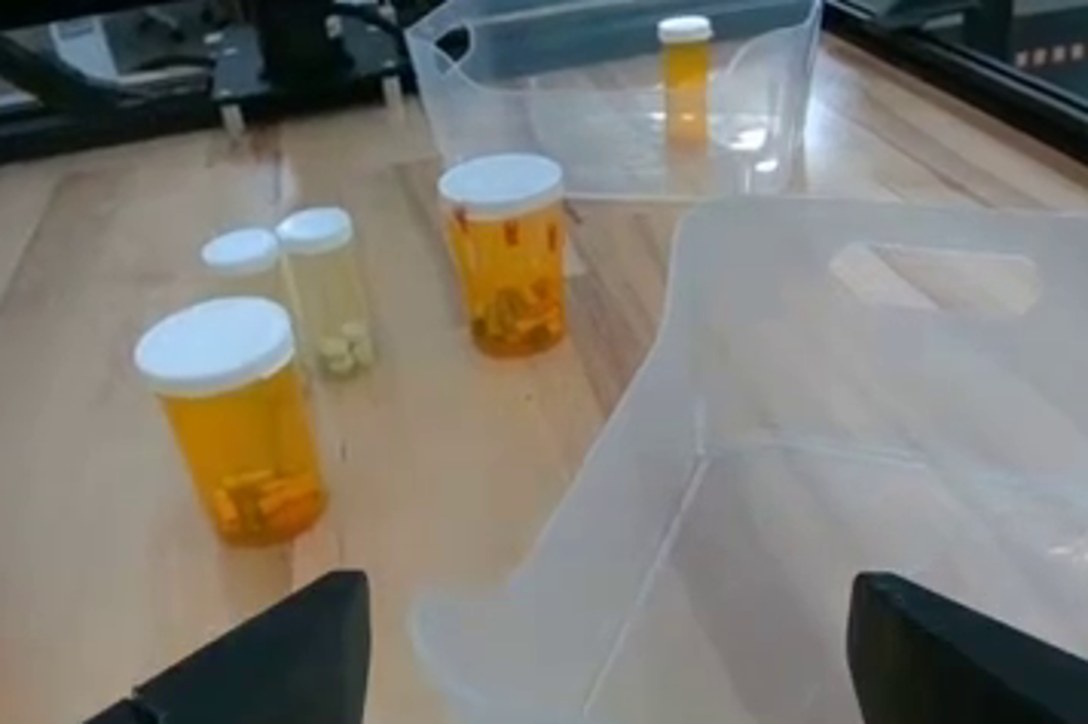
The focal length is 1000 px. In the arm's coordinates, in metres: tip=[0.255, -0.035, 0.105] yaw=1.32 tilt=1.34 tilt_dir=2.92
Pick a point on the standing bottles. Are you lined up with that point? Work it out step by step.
Standing bottles: at (236, 416)
Where the gripper would land, going straight down: below the image
Error right in the image ≈ -0.100 m
Error up in the image ≈ 0.154 m
Image right, in the arm's axes = (cos(yaw), sin(yaw)) = (cos(1.32), sin(1.32)) = (0.248, 0.969)
Image up, in the arm's axes = (-sin(yaw), cos(yaw)) = (-0.969, 0.248)
Move = error right × image right + error up × image up = -0.100 × (0.248, 0.969) + 0.154 × (-0.969, 0.248) = (-0.174, -0.059) m
Goal = tip + move = (0.255, -0.035) + (-0.174, -0.059) = (0.081, -0.094) m
Distance to move = √((-0.174)² + (-0.059)²) = 0.184 m
Lined up (within 0.02 m)? 0.184 ≥ 0.02, so no
